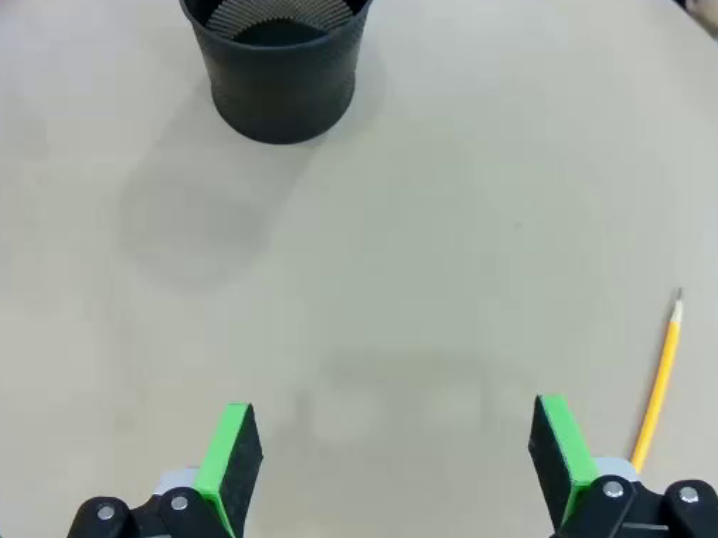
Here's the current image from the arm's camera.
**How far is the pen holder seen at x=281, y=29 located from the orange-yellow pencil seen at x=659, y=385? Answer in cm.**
Somewhere around 32 cm.

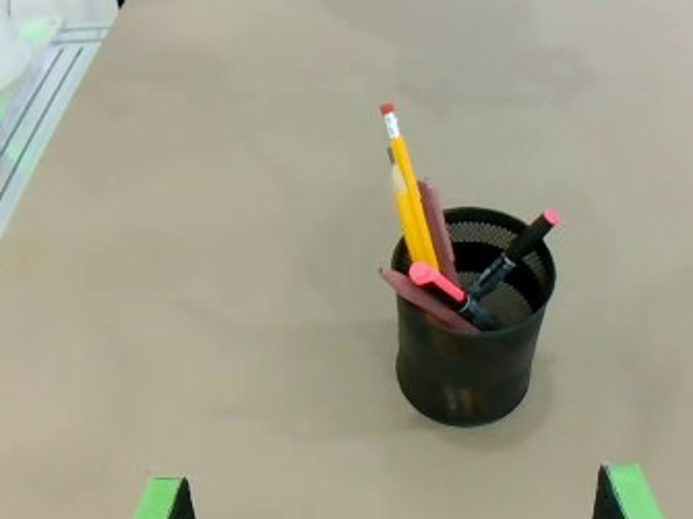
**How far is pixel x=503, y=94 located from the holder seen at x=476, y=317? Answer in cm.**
Somewhere around 31 cm.

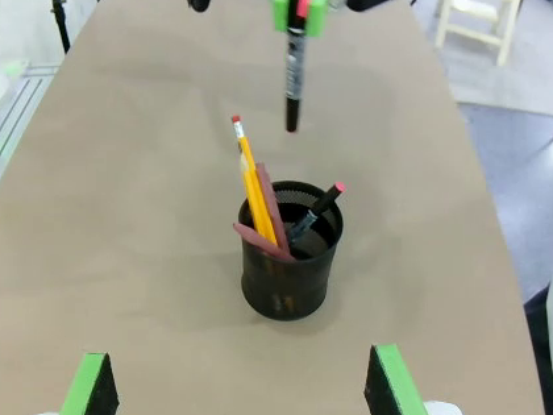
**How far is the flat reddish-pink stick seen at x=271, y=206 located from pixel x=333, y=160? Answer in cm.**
Somewhere around 21 cm.

